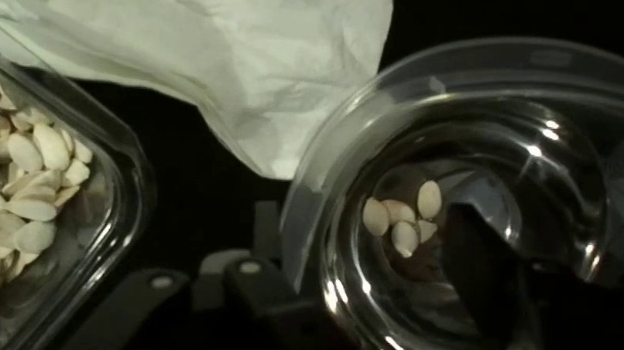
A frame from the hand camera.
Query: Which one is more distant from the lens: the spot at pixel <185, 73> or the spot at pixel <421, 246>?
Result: The spot at pixel <421, 246>.
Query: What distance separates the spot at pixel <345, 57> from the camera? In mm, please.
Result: 255 millimetres.
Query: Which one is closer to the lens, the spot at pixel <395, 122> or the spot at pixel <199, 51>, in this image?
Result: The spot at pixel <395, 122>.
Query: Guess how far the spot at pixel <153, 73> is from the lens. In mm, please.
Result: 215 millimetres.
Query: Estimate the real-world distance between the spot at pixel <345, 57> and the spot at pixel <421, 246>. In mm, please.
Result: 101 millimetres.
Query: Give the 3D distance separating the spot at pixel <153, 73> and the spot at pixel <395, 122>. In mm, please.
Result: 94 millimetres.
